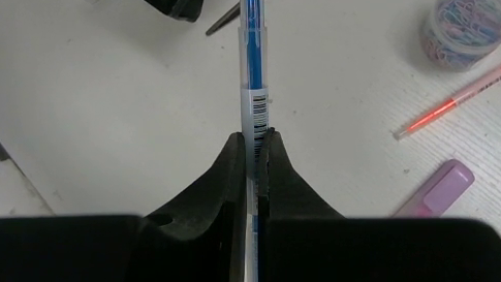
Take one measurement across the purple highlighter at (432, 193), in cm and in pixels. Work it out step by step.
Real size ≈ 2.5 cm
Opposite edges: (423, 184), (448, 208)
Size in the image = √((448 − 423)² + (208 − 184)²) = 35 px
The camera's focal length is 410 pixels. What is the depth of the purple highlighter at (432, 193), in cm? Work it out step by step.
Distance from the camera = focal length × real size ÷ size in the image = 410 × 2.5 ÷ 35 = 29.3 cm
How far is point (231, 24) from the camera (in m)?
0.392
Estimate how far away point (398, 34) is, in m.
0.365
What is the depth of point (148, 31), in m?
0.403
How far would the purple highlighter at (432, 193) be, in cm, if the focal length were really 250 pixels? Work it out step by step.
Distance from the camera = focal length × real size ÷ size in the image = 250 × 2.5 ÷ 35 = 17.9 cm
